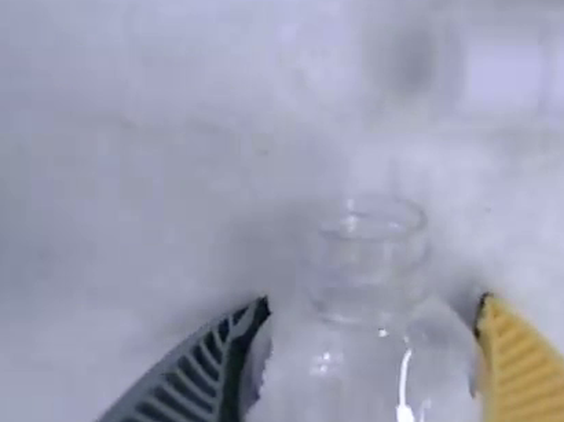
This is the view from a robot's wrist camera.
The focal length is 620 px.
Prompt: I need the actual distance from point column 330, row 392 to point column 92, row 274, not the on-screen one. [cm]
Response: 6.4

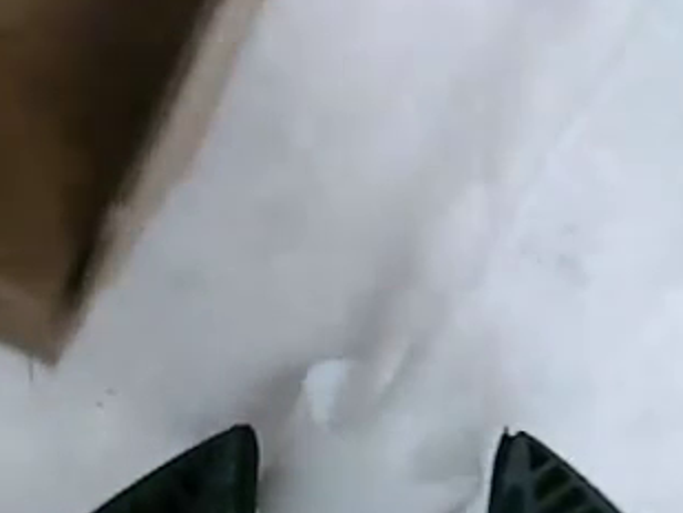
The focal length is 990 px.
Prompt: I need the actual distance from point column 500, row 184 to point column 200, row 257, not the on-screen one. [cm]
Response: 4.5

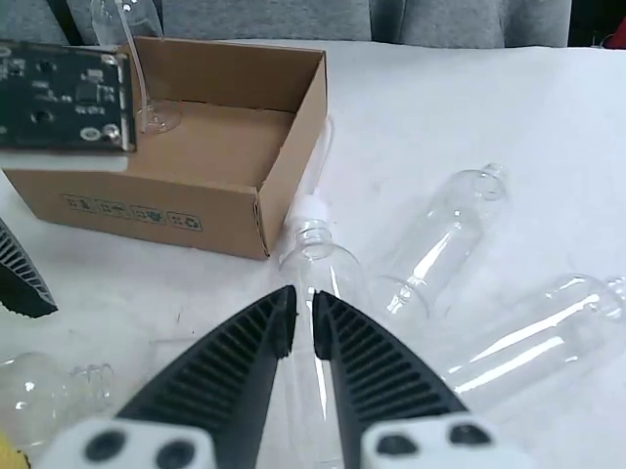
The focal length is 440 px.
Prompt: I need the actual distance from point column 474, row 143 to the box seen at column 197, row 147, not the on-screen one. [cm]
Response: 23.2

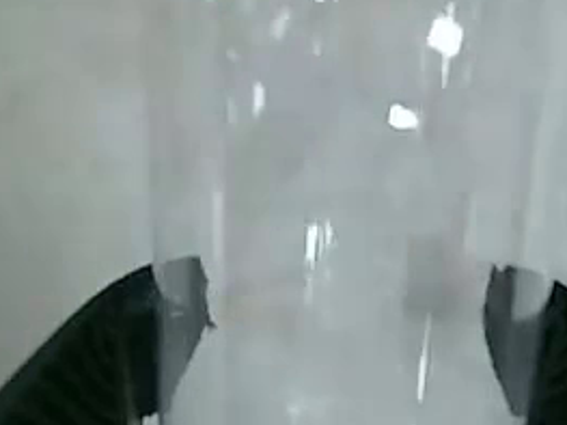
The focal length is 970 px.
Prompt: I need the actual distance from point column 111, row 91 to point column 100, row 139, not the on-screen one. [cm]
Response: 1.2

